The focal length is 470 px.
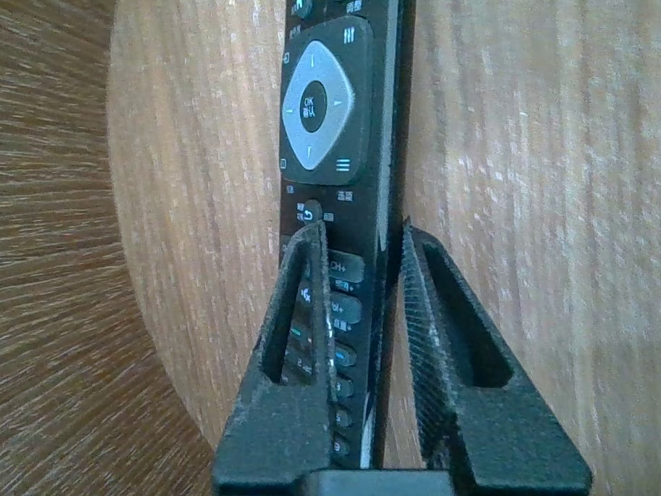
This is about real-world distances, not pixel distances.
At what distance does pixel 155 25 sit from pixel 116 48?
0.056ft

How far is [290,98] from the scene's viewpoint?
0.420 feet

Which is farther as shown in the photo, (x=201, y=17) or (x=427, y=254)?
(x=201, y=17)

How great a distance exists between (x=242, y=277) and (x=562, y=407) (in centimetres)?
11.3

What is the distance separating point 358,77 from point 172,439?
0.137m

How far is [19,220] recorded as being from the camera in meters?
0.128

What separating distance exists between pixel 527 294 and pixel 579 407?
0.039 m

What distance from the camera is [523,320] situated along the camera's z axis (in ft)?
0.478

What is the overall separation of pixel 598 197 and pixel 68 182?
164 mm

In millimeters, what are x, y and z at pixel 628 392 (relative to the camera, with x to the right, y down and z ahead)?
(91, 44, 144)

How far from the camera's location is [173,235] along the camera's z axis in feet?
0.557

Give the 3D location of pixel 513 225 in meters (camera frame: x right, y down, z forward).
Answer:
(0.055, -0.007, 0.142)

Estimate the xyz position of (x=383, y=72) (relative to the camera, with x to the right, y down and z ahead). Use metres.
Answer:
(0.012, -0.039, 0.106)

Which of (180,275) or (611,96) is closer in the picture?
(611,96)

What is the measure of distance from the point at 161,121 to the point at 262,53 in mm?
43

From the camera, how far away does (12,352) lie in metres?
0.119

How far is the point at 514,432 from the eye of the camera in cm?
7.1

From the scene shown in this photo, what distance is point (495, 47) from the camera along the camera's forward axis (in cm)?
13.8

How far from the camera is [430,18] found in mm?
139

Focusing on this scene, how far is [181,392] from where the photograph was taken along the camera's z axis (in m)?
0.179
